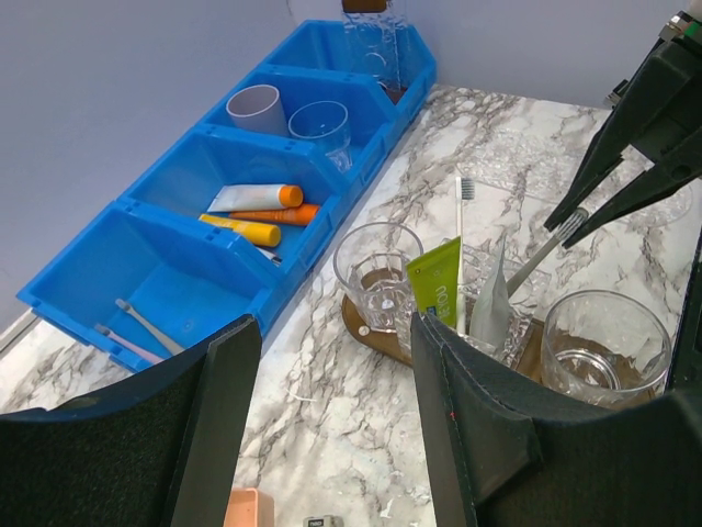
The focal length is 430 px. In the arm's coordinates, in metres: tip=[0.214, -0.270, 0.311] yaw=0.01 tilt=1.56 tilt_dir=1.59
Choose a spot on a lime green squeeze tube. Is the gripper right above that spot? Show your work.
Lime green squeeze tube: pixel (432, 273)
Spot straight below the gripper: (410, 500)
Offset right in the picture: about 0.041 m
Offset up in the picture: about 0.121 m
Picture right, in the arm's axes = (cos(yaw), sin(yaw)) = (cos(0.01), sin(0.01)) = (1.000, 0.010)
Picture up, in the arm's axes = (-sin(yaw), cos(yaw)) = (-0.010, 1.000)
Move = offset right * picture right + offset up * picture up = 0.041 * (1.000, 0.010) + 0.121 * (-0.010, 1.000) = (0.040, 0.121) m
Target = tip + move = (0.214, -0.270) + (0.040, 0.121) = (0.254, -0.149) m
Distance to move = sqrt(0.040^2 + 0.121^2) = 0.127 m
Lined up (within 0.02 m)? 0.127 >= 0.02, so no
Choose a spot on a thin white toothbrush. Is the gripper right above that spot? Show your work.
Thin white toothbrush: pixel (578, 216)
Spot straight below the gripper: (410, 500)
Offset right in the picture: about 0.136 m
Offset up in the picture: about 0.119 m
Picture right, in the arm's axes = (cos(yaw), sin(yaw)) = (cos(0.01), sin(0.01)) = (1.000, 0.010)
Picture up, in the arm's axes = (-sin(yaw), cos(yaw)) = (-0.010, 1.000)
Move = offset right * picture right + offset up * picture up = 0.136 * (1.000, 0.010) + 0.119 * (-0.010, 1.000) = (0.135, 0.120) m
Target = tip + move = (0.214, -0.270) + (0.135, 0.120) = (0.349, -0.150) m
Distance to move = sqrt(0.135^2 + 0.120^2) = 0.181 m
Lined up (within 0.02 m)? 0.181 >= 0.02, so no
